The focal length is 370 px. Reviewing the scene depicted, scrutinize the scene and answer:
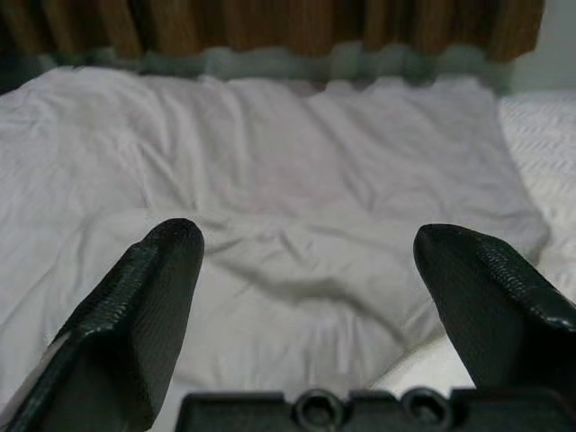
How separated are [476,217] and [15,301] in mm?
599

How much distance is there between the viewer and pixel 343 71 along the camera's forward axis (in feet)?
3.17

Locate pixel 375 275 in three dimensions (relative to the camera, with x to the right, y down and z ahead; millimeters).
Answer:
(92, 66, 384)

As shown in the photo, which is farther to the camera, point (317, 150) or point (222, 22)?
point (222, 22)

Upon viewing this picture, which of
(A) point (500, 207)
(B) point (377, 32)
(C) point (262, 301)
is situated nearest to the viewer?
(C) point (262, 301)

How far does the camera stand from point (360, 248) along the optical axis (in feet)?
1.40

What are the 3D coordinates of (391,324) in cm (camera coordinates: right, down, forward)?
(10.1, 10.8, 35.4)

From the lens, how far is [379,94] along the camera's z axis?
0.88 metres

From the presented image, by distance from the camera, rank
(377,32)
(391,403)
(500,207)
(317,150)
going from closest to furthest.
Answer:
1. (391,403)
2. (500,207)
3. (317,150)
4. (377,32)

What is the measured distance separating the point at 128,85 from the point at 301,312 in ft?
2.89

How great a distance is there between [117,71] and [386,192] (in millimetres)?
872

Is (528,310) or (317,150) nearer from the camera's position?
(528,310)

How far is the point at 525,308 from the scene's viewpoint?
0.06 metres

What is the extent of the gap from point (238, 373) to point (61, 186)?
0.52 meters

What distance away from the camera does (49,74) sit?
107.2 cm

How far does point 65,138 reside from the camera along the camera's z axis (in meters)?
0.78

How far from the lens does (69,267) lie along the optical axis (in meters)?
0.41

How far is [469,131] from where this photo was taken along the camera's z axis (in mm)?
706

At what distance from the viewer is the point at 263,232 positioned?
1.469 ft

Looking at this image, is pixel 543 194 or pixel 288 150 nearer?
pixel 543 194

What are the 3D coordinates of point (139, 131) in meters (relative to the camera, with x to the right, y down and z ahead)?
(-0.321, -0.175, 0.790)

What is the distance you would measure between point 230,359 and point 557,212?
512 mm

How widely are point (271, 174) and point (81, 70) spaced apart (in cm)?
77.6
